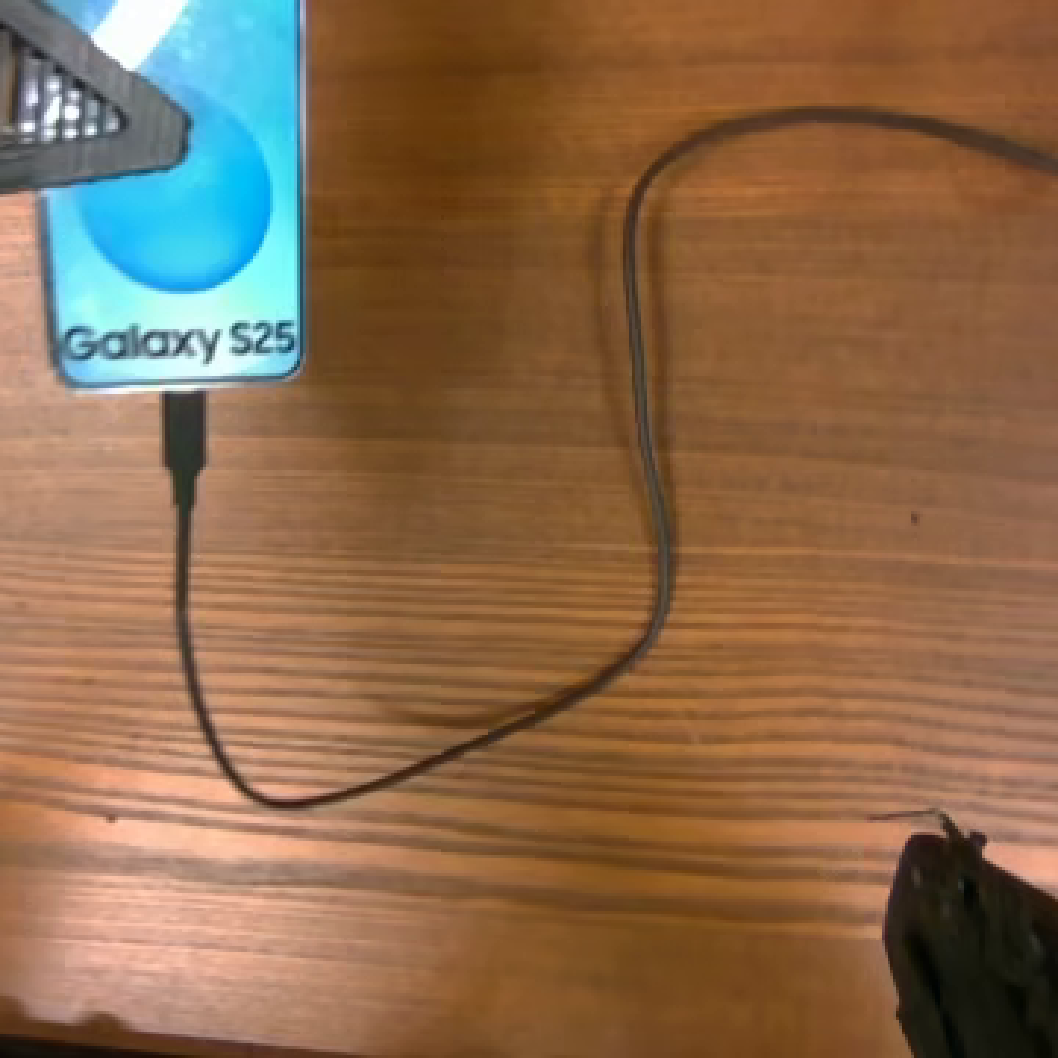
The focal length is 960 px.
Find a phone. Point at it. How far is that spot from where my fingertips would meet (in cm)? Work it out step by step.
Where the fingertips would meet: at (429, 877), depth ≈ 9.5 cm
Phone: at (168, 245), depth ≈ 25.5 cm
Ahead = object depth − fingertip depth = 25.5 − 9.5 = 16.0 cm
Right of the fingertips ≈ -7.0 cm
Down from the fingertips ≈ -11.0 cm
Total distance = √(ahead² + right² + down²) = √(16.0² + (-7.0)² + (-11.0)²) = 20.6 cm
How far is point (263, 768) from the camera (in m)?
0.395
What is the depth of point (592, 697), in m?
0.368
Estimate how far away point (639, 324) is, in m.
0.347
